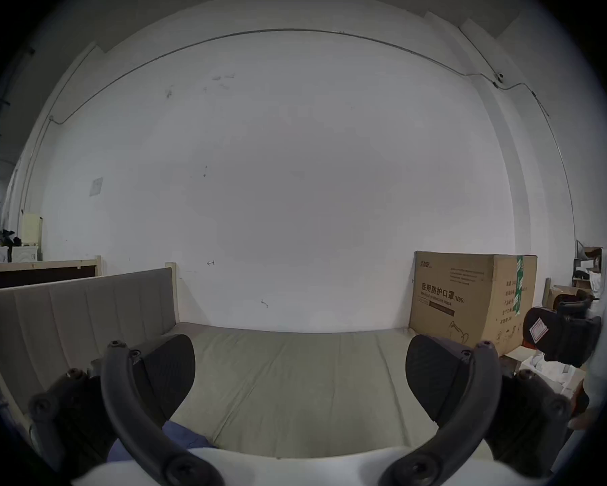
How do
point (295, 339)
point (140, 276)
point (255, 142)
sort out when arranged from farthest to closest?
1. point (255, 142)
2. point (295, 339)
3. point (140, 276)

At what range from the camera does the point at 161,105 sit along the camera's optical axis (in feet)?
3.452

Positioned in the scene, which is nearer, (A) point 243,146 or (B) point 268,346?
(B) point 268,346

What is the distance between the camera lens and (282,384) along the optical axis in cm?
56.4

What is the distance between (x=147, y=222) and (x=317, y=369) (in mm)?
1367

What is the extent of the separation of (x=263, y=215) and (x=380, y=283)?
0.798 metres

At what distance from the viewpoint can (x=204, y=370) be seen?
0.577 m

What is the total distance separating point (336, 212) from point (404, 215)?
1.450ft

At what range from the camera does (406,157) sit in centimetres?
108.7

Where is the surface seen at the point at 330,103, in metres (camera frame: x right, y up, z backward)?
(0.190, 0.951, -1.083)

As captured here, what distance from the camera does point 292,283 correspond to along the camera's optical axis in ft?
3.489

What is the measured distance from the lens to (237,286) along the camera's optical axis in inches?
41.46

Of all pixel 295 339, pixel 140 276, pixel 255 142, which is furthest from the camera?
pixel 255 142

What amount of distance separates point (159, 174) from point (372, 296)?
5.391 feet

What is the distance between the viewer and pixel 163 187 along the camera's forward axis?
1.047m

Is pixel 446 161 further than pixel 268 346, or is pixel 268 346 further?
pixel 446 161

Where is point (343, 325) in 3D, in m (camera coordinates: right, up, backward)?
(0.242, -0.492, -1.063)

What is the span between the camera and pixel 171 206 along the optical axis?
41.26 inches

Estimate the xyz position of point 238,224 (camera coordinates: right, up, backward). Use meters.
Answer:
(-0.377, 0.107, -1.062)

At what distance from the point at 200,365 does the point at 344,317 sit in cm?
80.9

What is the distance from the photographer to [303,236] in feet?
3.515

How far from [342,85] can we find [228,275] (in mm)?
1540
